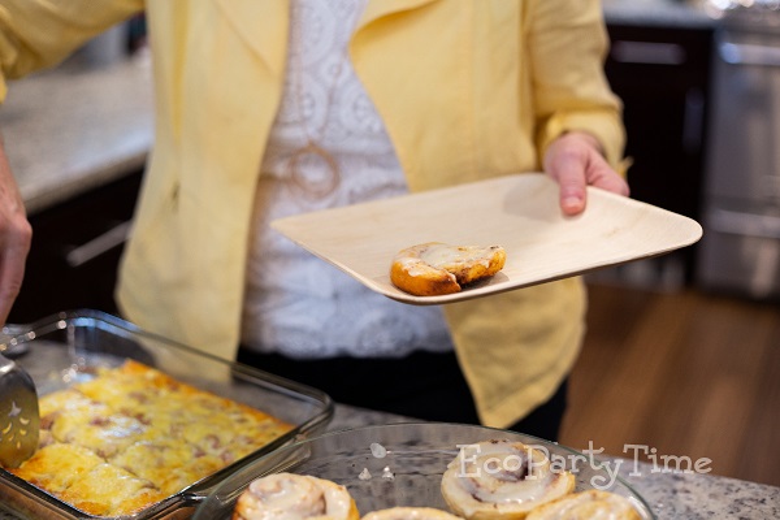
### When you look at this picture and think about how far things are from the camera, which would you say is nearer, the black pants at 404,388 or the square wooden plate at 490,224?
The square wooden plate

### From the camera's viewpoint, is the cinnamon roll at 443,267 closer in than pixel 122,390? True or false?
True

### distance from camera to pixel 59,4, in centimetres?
135.0 cm

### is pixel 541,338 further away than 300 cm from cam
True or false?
False

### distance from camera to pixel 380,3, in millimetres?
1303 mm

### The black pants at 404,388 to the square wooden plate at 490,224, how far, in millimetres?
260 mm

